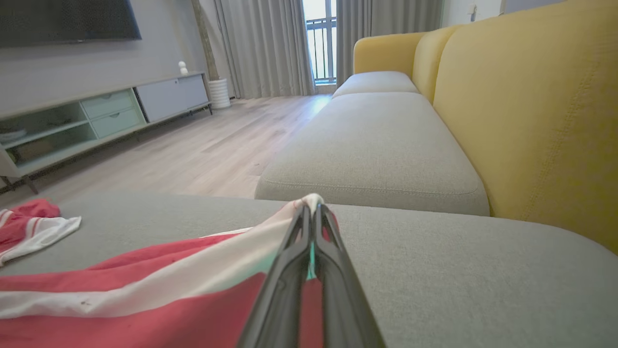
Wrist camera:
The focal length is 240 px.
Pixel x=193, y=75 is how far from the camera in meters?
It's about 2.66 metres away.

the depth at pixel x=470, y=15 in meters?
Approximately 1.70 metres.

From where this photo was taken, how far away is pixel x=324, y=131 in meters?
It's roughly 0.82 metres from the lens.

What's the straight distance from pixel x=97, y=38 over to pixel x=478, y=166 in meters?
That's roughly 2.90 metres.

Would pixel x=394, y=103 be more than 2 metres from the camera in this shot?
no

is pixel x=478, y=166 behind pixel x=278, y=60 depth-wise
no

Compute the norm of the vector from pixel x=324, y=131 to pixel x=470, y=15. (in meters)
About 1.82 metres.

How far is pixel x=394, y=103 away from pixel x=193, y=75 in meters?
It comes to 2.49 metres.

